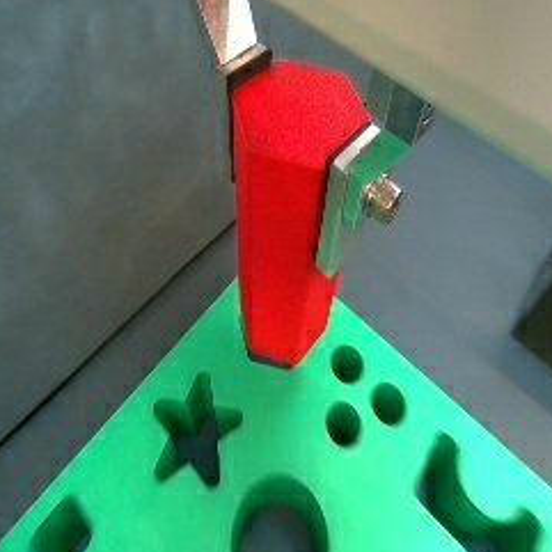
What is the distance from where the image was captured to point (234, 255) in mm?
350

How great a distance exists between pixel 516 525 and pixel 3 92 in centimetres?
39.5

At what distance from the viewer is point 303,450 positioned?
214 millimetres

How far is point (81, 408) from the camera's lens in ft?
0.892

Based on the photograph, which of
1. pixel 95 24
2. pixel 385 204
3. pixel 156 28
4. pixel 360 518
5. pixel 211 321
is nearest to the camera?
pixel 385 204

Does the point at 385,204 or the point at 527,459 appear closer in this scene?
the point at 385,204

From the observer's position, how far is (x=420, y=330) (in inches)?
12.48

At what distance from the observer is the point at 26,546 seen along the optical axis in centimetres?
18.4

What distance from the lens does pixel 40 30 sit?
262 mm

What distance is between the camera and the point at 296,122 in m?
0.121

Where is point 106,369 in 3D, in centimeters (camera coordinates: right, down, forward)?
(-13.9, 5.8, 28.9)

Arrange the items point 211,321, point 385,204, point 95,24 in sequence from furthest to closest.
point 95,24 > point 211,321 > point 385,204

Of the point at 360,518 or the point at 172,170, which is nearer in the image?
the point at 360,518

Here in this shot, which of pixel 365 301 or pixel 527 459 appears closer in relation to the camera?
pixel 527 459

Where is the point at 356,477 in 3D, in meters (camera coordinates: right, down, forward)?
(0.046, 0.087, 0.208)

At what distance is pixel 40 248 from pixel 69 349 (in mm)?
64

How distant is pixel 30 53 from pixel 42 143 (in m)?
0.049

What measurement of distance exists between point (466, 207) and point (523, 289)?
3.46 inches

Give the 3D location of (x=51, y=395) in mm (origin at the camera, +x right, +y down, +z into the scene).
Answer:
(-178, 71, 276)

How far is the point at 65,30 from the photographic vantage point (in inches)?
10.72

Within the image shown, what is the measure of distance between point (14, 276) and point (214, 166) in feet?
0.609

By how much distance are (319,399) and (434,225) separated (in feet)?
0.743

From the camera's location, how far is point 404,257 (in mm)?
357
